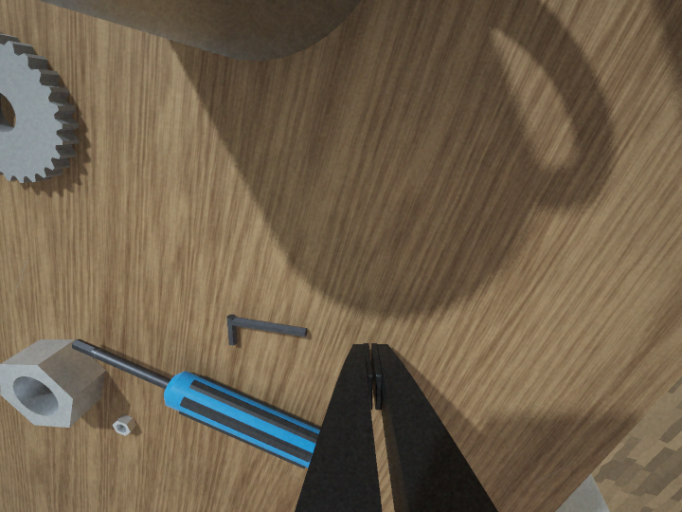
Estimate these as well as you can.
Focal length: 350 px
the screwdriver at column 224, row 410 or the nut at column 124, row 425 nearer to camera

Between the screwdriver at column 224, row 410 and the nut at column 124, row 425, the one closer to the camera is the screwdriver.

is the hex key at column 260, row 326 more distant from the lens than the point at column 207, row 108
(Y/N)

Y

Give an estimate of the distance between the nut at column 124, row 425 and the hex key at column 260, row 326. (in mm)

The hex key at column 260, row 326 lies at a distance from the nut at column 124, row 425 of about 111 millimetres.

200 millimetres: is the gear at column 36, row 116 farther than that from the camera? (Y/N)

N

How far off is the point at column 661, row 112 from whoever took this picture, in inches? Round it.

The range from the camera to the point at column 661, row 112 is 4 inches.

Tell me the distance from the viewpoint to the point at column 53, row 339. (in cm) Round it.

The point at column 53, row 339 appears at a camera distance of 18 centimetres.

